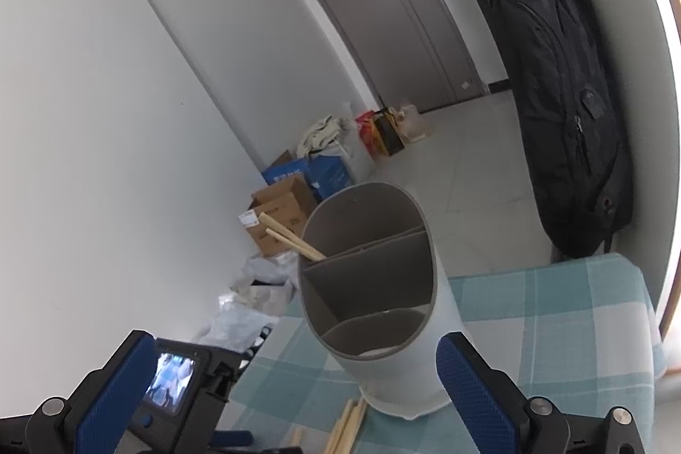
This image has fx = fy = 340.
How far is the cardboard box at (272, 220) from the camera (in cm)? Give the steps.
Real size ≈ 28.6 cm
Edge pixels: (249, 234), (313, 196)
Apparent size = √((313 − 249)² + (234 − 196)²) = 74 px
Distance = focal length × real size / apparent size = 340 × 28.6 / 74 = 131.4 cm
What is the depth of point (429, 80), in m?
2.13
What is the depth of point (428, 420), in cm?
23.6
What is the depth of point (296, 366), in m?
0.38
